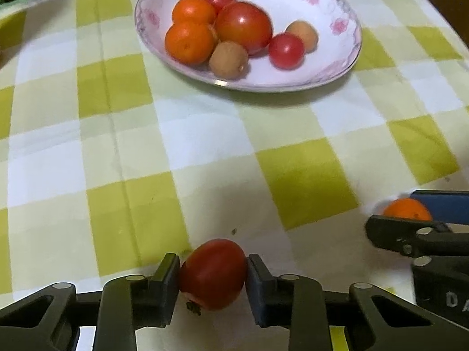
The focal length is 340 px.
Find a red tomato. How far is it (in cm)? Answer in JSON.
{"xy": [213, 274], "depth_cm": 13.9}
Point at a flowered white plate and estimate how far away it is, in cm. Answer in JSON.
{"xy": [332, 4], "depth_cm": 26.2}
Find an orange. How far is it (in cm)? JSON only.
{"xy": [406, 209], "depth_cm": 16.7}
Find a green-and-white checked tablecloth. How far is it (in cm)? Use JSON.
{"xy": [125, 161], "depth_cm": 21.2}
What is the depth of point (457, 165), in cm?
22.7
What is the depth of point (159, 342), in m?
0.165
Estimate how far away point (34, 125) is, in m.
0.220
